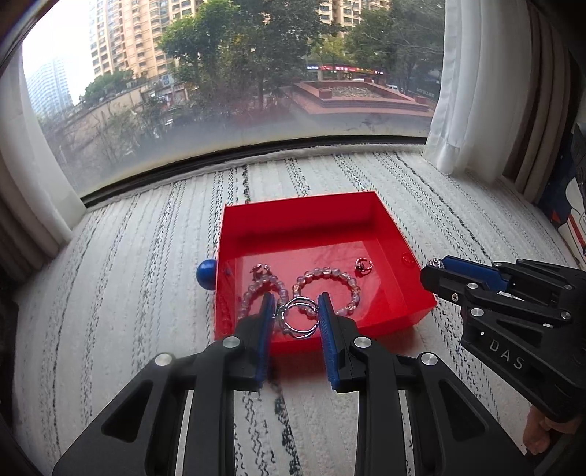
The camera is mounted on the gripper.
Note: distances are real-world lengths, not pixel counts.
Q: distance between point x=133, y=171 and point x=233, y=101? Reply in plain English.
Measured point to point, point x=133, y=171 and point x=233, y=101 are 292 millimeters apart.

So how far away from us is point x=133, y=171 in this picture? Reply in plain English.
Along the camera's viewing axis, point x=133, y=171 is 429 millimeters out.

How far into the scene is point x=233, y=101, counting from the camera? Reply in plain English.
In this image, the depth of point x=233, y=101 is roughly 390 millimeters.

